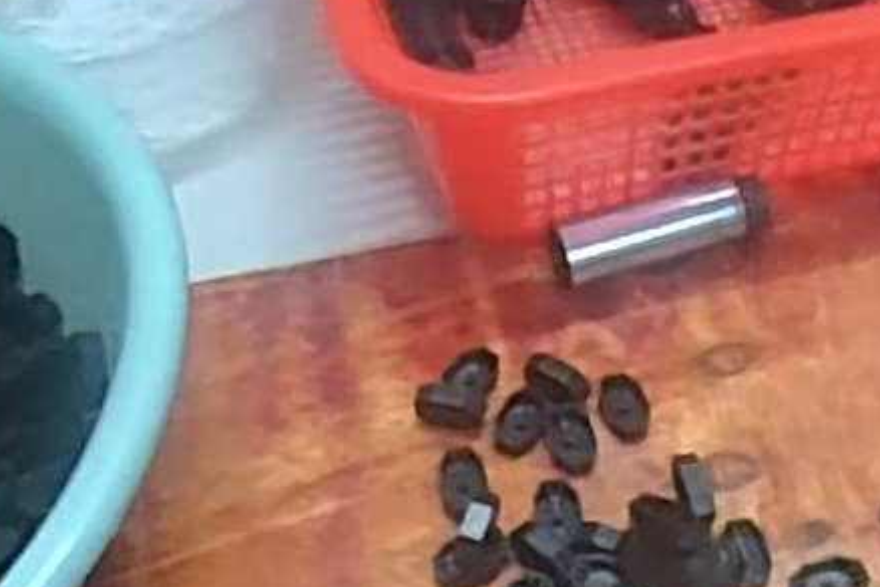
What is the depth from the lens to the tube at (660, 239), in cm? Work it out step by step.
Edges: (551, 261), (767, 200)
Physical size parallel to the image plane ≈ 7.6 cm
Size in pixels = √((767 - 551)² + (261 - 200)²) = 224 px
Focal length ≈ 1480 px
Depth = focal length · physical size / size in pixels = 1480 · 7.6 / 224 = 50.2 cm
